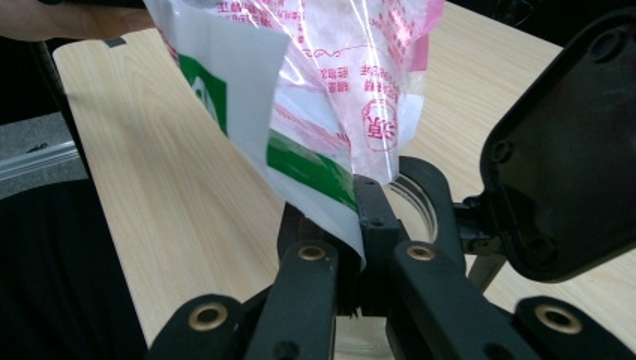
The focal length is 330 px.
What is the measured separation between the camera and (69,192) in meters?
0.343

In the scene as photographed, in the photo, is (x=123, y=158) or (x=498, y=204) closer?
(x=498, y=204)

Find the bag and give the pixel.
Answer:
(300, 141)

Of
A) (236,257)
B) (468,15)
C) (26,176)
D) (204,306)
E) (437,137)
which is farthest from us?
(26,176)

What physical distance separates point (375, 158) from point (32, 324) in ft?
0.978

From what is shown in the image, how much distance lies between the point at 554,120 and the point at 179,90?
33.3cm

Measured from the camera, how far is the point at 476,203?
14.3 cm

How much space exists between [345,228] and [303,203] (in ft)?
0.042

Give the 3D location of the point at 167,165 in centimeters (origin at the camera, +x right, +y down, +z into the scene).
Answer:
(-12.4, -1.1, 26.9)

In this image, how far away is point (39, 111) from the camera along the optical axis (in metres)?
1.248

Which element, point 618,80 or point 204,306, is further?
point 618,80

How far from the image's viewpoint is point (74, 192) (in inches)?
13.50

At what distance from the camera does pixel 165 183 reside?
25.5cm

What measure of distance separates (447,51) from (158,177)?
0.391 metres

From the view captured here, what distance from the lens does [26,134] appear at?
4.024 ft

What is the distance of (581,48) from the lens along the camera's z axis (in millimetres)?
113

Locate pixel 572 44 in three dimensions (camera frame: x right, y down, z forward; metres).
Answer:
(0.090, -0.048, 0.114)

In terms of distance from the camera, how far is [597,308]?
201 mm
